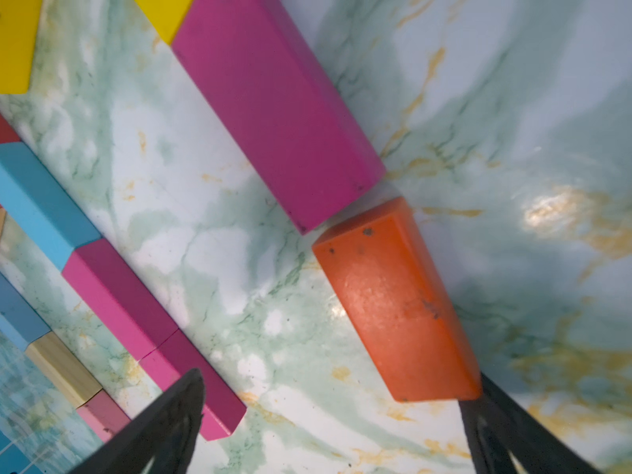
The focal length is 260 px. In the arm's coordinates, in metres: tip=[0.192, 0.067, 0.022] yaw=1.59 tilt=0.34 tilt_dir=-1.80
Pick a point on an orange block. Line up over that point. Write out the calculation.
Orange block: at (396, 303)
Spot straight below the gripper: (341, 346)
Gap right in the picture ≈ 0.021 m
Gap up in the picture ≈ 0.039 m
Picture right, in the arm's axes = (cos(yaw), sin(yaw)) = (cos(1.59), sin(1.59)) = (-0.019, 1.000)
Picture up, in the arm's axes = (-sin(yaw), cos(yaw)) = (-1.000, -0.019)
Move = gap right · picture right + gap up · picture up = 0.021 · (-0.019, 1.000) + 0.039 · (-1.000, -0.019) = (-0.039, 0.020) m
Target = tip + move = (0.192, 0.067) + (-0.039, 0.020) = (0.153, 0.087) m
Length of the move = √((-0.039)² + 0.020²) = 0.044 m
Lined up before the move (within 0.02 m)? 0.044 ≥ 0.02, so no
